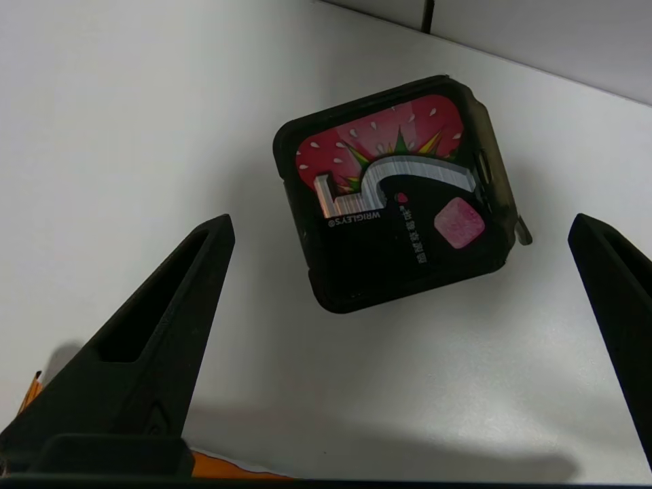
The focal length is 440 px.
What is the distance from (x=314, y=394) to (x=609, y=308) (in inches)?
4.58

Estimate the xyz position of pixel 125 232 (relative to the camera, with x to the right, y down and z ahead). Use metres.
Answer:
(-0.085, -0.005, 0.197)

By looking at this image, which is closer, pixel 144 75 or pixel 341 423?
pixel 341 423

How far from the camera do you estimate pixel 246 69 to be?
194 millimetres

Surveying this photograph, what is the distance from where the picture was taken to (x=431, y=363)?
0.18 m

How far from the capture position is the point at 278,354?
183 millimetres

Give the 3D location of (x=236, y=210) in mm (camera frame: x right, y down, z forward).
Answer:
(-37, -14, 191)

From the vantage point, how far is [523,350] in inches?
6.76

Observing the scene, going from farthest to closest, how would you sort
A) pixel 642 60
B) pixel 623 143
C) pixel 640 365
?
pixel 623 143, pixel 642 60, pixel 640 365

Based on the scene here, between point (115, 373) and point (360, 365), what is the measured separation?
0.12 metres

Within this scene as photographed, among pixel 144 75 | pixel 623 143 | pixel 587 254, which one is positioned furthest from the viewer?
pixel 144 75

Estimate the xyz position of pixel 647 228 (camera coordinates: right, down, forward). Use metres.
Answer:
(0.130, -0.007, 0.168)

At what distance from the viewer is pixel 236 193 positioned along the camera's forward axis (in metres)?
0.19

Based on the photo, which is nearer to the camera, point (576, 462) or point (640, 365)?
point (640, 365)

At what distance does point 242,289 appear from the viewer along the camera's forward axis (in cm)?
18.8

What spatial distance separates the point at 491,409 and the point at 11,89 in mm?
248

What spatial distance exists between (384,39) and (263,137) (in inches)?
2.63

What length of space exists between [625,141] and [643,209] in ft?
0.09

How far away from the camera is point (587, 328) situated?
0.554ft

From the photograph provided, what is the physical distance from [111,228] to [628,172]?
21.8cm

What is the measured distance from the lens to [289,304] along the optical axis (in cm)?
18.4

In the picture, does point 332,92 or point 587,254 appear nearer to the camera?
point 587,254

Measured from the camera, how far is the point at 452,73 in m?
0.18
